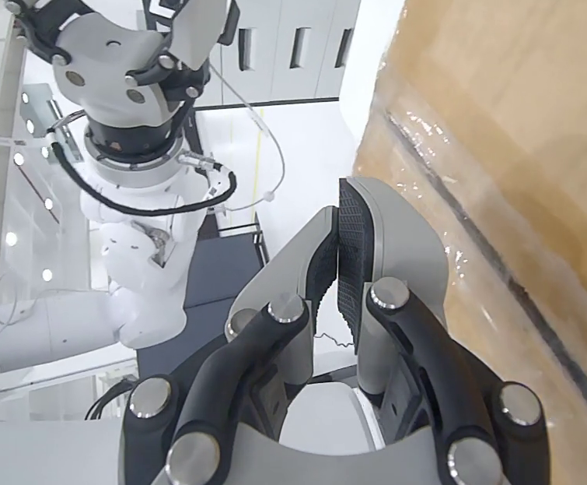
**is the camera less than 40 centimeters away from the spot at pixel (270,37)
Answer yes or no.**
no

**Say whether the spot at pixel (149,107) is located less than 20 centimeters from the camera that shot this. Answer yes or no.**
no

**Figure out whether the spot at pixel (120,320) or the spot at pixel (67,75) is nearer the camera.**
The spot at pixel (67,75) is closest.

**Please tell me the depth of the spot at pixel (193,333) as seen from the camera. Measure in centimeters.**
I'd estimate 239.8 centimeters.

**I'd like the distance from the camera to the spot at pixel (36,12). Measure in centimeters.**
About 21.8 centimeters.

**Give me the range from the camera to the spot at pixel (151,169). Measure in centimeters.**
Looks like 31.4 centimeters.

